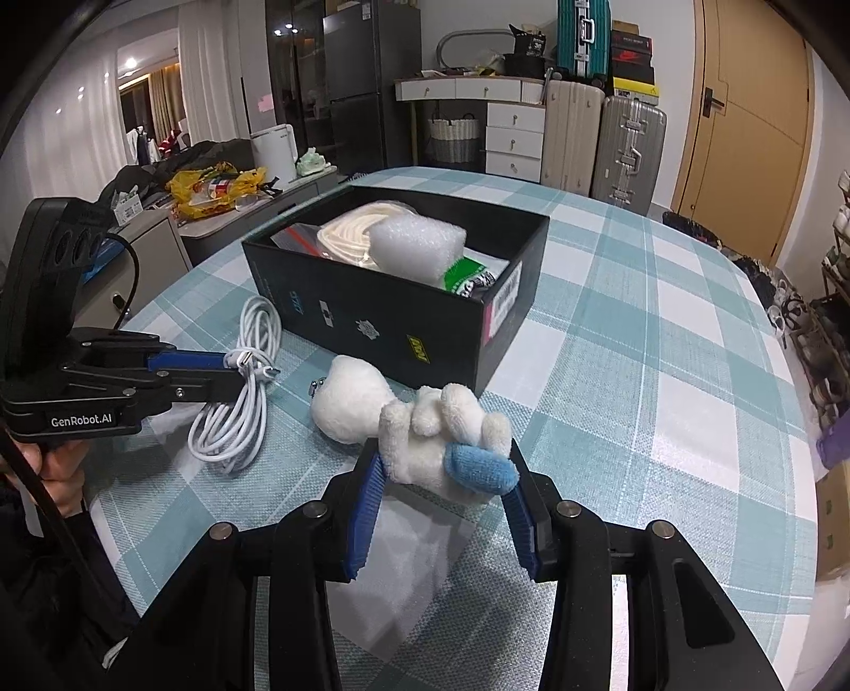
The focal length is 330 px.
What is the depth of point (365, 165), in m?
2.02
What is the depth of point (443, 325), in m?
0.14
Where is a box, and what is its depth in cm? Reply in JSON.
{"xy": [420, 334], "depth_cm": 15.3}
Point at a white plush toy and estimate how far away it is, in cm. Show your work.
Location: (426, 437)
Edges: (400, 483), (432, 388)
Size in pixels = √((432 − 400)² + (483 − 388)²) = 100 px
True size ≈ 3.5 cm
Depth = focal length × true size / size in pixels = 330 × 3.5 / 100 = 11.6 cm
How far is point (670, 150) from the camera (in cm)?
131.5
